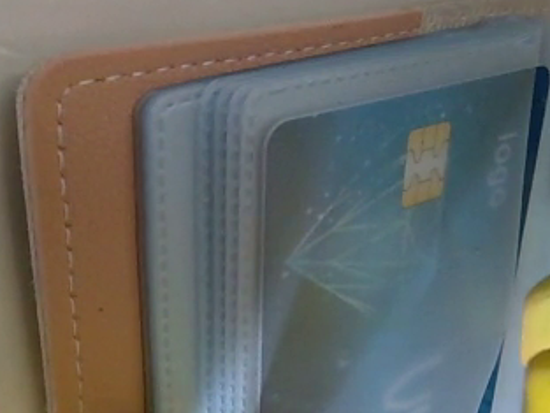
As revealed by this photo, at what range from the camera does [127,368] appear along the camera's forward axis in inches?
3.35

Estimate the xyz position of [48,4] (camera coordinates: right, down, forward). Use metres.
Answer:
(-0.023, -0.021, 0.069)

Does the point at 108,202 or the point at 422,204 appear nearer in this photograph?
the point at 108,202

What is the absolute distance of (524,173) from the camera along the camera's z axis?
4.78 inches

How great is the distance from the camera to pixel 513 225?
4.85 inches

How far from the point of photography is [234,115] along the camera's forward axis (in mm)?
78

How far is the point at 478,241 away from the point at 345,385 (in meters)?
0.033

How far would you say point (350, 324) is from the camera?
101 millimetres

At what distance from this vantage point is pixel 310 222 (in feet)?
0.295

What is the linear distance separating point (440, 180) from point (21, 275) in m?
0.061

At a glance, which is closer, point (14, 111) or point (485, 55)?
point (14, 111)

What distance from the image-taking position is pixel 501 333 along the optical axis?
132mm

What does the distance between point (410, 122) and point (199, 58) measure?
0.108 feet

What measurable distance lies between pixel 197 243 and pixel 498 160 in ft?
0.182

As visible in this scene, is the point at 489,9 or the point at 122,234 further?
the point at 489,9

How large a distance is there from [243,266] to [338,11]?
0.037 meters

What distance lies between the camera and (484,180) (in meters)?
0.113

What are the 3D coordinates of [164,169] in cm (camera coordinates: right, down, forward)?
(-1.2, -0.4, 7.6)

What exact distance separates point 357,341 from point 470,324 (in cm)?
2.8

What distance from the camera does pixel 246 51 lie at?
0.270 feet

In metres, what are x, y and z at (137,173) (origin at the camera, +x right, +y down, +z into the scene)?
(-0.015, -0.004, 0.077)
